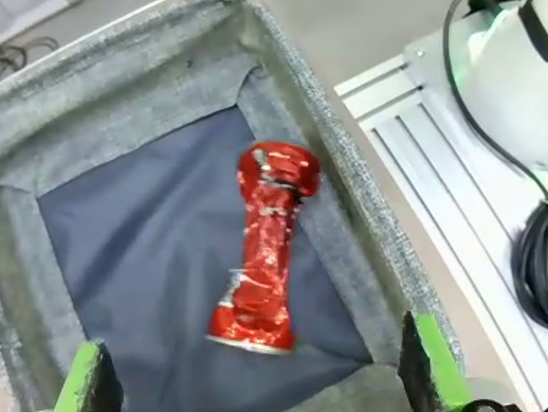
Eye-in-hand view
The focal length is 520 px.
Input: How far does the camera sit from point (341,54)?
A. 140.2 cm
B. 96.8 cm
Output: A. 140.2 cm
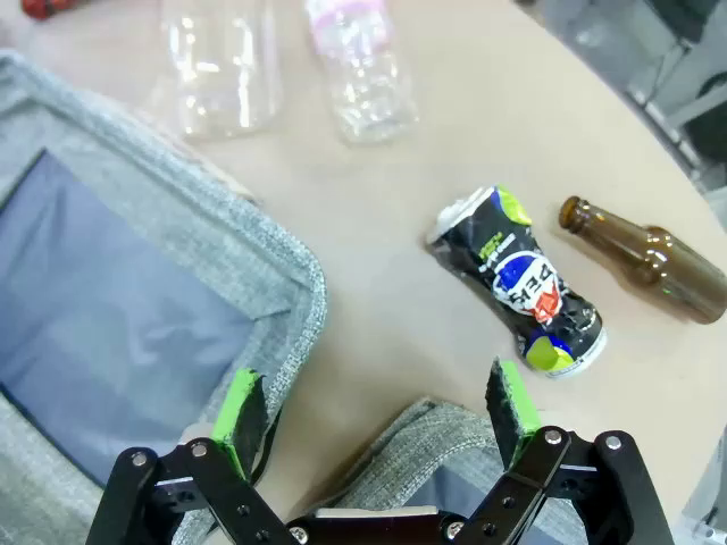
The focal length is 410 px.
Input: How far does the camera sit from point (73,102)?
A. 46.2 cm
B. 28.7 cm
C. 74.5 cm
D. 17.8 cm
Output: D. 17.8 cm
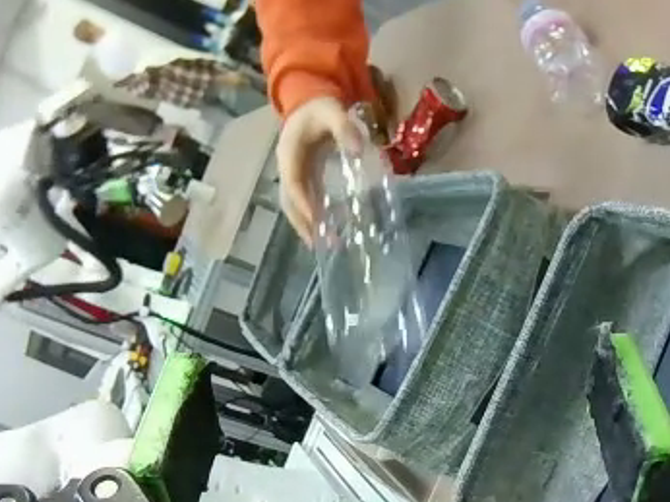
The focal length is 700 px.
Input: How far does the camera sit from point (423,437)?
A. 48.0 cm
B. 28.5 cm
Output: A. 48.0 cm
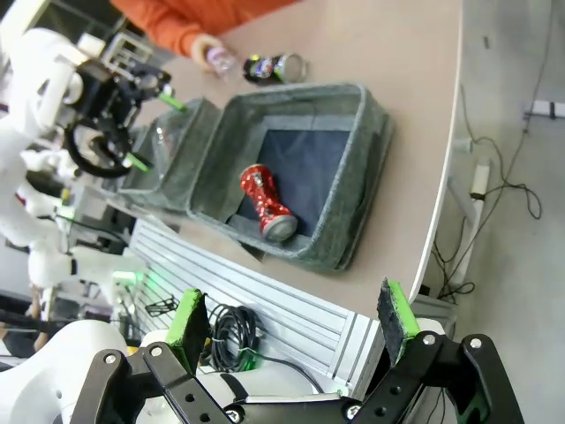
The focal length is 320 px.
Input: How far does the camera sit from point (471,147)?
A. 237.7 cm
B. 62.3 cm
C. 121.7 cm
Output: C. 121.7 cm
